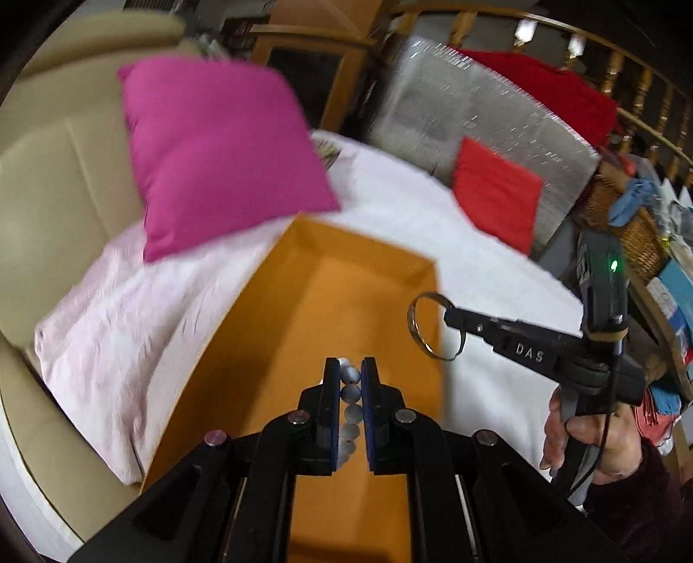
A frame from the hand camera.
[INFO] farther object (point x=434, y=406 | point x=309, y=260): point x=309, y=260
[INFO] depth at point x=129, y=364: 202 millimetres
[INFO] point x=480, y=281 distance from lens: 497 millimetres
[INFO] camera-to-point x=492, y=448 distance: 60 millimetres
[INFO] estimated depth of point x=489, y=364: 338 millimetres
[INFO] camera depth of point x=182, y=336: 242 millimetres
